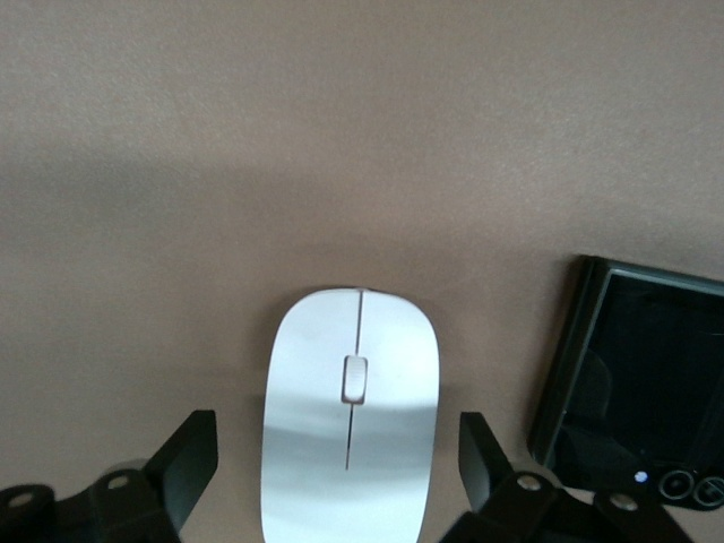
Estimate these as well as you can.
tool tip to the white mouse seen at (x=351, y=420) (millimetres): 32
